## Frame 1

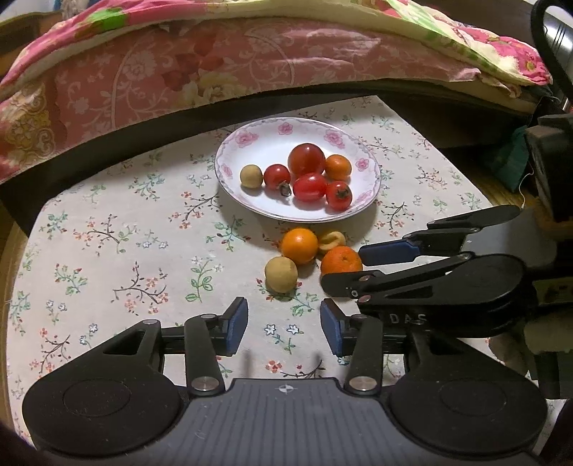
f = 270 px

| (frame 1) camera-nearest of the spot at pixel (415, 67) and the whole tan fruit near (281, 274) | The whole tan fruit near (281, 274) |
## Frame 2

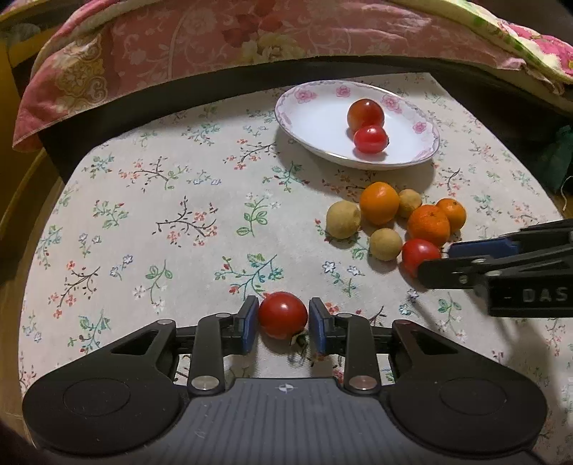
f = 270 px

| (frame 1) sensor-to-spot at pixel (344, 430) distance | 0.04 m |
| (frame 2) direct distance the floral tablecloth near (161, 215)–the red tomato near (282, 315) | 0.14 m |
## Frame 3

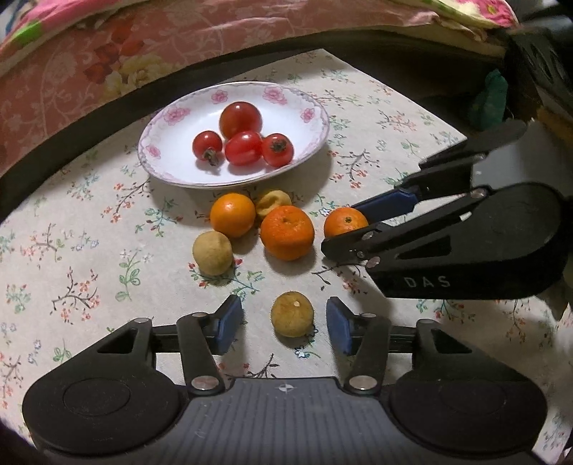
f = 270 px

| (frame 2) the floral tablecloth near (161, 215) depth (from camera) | 0.22 m |
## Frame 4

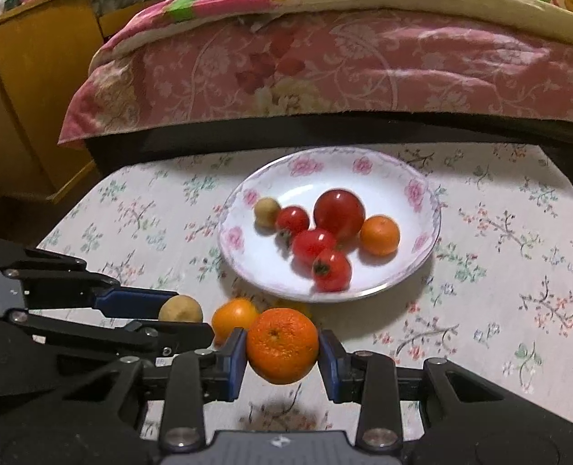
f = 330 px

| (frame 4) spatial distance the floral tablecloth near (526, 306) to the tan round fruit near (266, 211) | 0.23 m |
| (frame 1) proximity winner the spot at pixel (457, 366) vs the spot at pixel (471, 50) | The spot at pixel (457, 366) |
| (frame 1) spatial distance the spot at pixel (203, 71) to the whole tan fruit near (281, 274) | 0.27 m |
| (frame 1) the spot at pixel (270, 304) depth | 0.22 m |
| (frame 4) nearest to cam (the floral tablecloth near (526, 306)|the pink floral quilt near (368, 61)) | The floral tablecloth |
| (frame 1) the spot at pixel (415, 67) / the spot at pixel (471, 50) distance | 0.24 m |
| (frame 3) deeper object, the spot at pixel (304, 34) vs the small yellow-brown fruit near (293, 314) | The spot at pixel (304, 34) |
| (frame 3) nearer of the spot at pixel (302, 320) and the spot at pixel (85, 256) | The spot at pixel (302, 320) |
